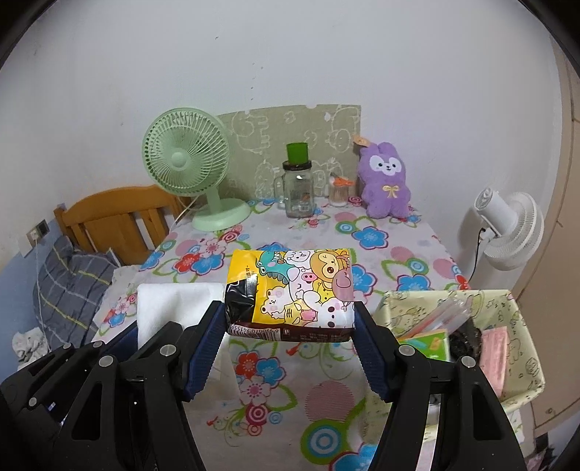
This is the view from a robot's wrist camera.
depth of the small jar @ (339, 192) ... 59.0 centimetres
distance the spot at pixel (470, 305) to the green lid @ (297, 153) ... 45.2 centimetres
measured depth of the spot at pixel (470, 305) ... 19.8 centimetres
more distant: the yellow cartoon-printed tissue pack @ (293, 290) or the green lid @ (297, 153) ... The green lid
the purple plush rabbit @ (386, 180) distance from lens ... 51.9 centimetres
depth reading for the green desk fan @ (190, 172) ... 43.8 centimetres
the spot at pixel (381, 150) depth (from camera) ... 55.8 centimetres
the spot at pixel (469, 157) distance from lens ... 54.7 centimetres
